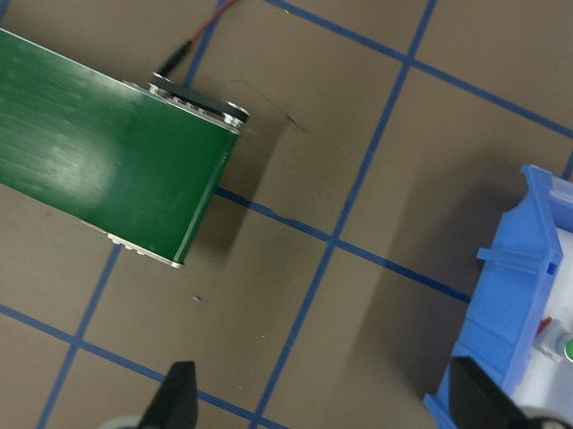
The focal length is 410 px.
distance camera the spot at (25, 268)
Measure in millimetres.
Looks like 501 millimetres.
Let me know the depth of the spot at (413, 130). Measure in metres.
Maybe 0.501 metres.
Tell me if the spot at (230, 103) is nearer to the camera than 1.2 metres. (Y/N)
Y.
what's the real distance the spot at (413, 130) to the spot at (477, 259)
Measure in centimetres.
Around 17.6 centimetres.
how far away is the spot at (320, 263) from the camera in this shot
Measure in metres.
The depth is 0.504 metres.
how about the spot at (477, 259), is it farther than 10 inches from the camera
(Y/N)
Y.
